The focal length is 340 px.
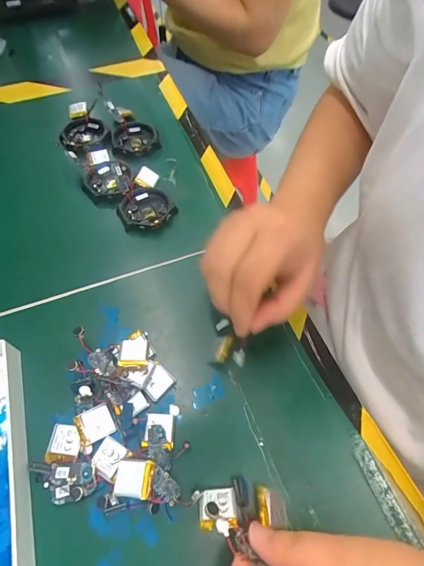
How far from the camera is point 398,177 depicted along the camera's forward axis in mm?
216

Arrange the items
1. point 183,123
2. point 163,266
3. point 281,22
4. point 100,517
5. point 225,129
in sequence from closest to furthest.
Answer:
point 100,517, point 163,266, point 183,123, point 281,22, point 225,129

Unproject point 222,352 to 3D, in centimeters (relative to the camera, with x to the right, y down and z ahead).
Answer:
(0.8, 5.0, 24.5)

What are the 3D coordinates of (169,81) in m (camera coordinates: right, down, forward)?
(-0.056, -0.261, 0.437)

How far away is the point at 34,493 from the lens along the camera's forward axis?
21.7 centimetres

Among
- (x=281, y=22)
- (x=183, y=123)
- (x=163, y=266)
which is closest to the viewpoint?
(x=163, y=266)

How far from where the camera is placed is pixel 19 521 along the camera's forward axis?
0.205 m

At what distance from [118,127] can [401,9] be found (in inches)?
11.32

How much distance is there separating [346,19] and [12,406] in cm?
271.5

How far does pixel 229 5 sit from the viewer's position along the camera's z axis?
62.4cm

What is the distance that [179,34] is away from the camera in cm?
64.0

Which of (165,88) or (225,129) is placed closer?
(165,88)

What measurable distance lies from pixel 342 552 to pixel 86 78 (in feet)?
1.842

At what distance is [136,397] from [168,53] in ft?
2.291

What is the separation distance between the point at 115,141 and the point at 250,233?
24.4cm

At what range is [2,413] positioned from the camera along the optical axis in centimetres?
23.3

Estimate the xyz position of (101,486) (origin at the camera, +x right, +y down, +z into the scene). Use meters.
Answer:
(-0.072, 0.133, 0.220)

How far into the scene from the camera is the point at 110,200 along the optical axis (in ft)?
1.115

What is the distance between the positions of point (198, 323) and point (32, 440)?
14.2cm

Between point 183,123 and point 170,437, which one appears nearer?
point 170,437

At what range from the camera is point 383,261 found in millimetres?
228

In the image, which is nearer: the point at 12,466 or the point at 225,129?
the point at 12,466

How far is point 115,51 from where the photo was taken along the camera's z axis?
0.556 m
